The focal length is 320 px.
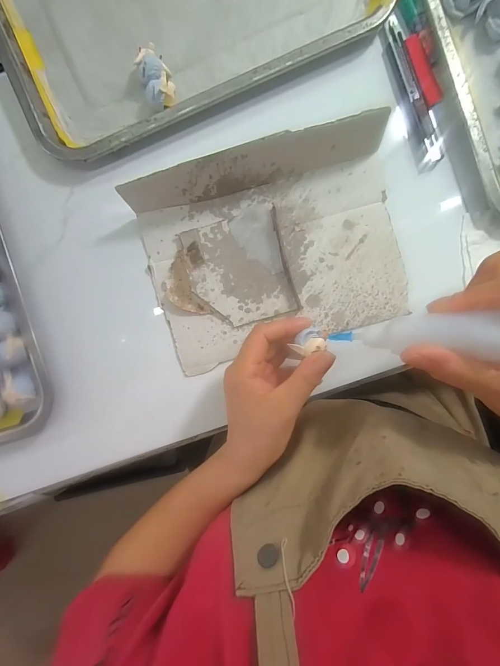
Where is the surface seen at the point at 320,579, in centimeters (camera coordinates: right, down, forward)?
(4.2, 14.8, 19.2)

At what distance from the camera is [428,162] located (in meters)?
0.300

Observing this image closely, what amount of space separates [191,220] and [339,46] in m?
0.200

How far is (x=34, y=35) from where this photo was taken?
308mm

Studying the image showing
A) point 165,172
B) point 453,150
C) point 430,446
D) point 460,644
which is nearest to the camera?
point 460,644

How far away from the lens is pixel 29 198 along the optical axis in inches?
12.24

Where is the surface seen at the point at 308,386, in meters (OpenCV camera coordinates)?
(0.044, 0.040, 0.242)

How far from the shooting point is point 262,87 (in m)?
0.298

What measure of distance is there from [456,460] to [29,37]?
0.521 metres

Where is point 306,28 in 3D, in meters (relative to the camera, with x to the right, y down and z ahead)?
(0.053, -0.285, 0.300)

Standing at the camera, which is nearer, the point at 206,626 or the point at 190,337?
the point at 206,626

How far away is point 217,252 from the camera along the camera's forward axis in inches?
12.18

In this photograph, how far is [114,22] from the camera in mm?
308

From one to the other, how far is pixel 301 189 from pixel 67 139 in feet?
0.750

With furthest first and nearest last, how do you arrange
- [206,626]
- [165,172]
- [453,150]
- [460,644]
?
[453,150] > [165,172] > [206,626] > [460,644]

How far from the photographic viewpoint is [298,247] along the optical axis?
309mm

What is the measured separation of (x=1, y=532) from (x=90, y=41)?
4.433 ft

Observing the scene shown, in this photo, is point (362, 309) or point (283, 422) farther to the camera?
point (362, 309)

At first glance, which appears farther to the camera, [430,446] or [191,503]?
[191,503]

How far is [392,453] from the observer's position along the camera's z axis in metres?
0.197

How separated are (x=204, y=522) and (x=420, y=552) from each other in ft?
0.511

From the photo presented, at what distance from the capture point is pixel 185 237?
12.09 inches

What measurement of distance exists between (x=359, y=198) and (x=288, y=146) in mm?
86
